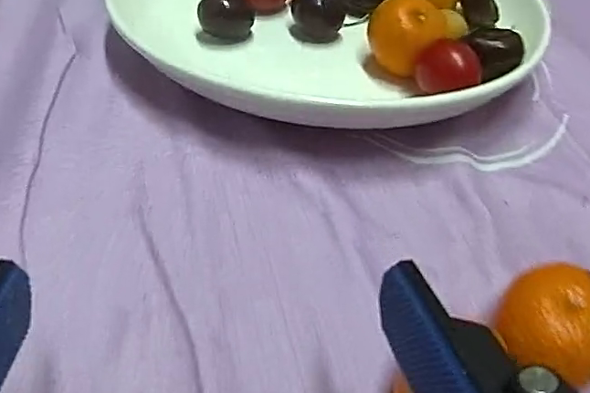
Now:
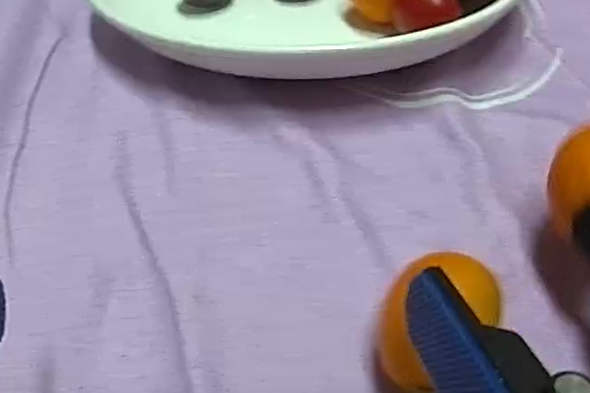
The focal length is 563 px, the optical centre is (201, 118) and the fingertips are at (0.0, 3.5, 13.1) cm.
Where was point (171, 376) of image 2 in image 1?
out of view
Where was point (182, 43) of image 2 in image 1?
[203, 77]
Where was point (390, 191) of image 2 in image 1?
[402, 247]
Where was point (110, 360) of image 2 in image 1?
out of view
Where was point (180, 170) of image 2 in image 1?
[198, 210]
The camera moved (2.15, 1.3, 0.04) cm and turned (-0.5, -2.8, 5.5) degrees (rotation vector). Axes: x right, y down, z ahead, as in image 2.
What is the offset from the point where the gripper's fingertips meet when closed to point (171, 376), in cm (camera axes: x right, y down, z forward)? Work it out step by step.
Match in image 1: out of view, so can't triangulate
Depth ≈ 15.3 cm
Right of the camera ≈ -0.9 cm
Down from the camera ≈ 7.6 cm
From the fingertips = (right, down, depth) - fingertips = (-0.9, 7.6, 15.3) - (0.0, 3.5, 13.1) = (-0.9, 4.1, 2.2) cm
Would the fingertips close on that exact spot? no
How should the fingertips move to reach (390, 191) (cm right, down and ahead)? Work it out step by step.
Match in image 1: (402, 247)
Lens distortion: too large to triangulate
Depth ≈ 19.5 cm
Right of the camera ≈ 6.9 cm
Down from the camera ≈ 2.6 cm
From the fingertips = (right, down, depth) - fingertips = (6.9, 2.6, 19.5) - (0.0, 3.5, 13.1) = (6.9, -0.9, 6.4) cm
Would the fingertips close on that exact spot? no
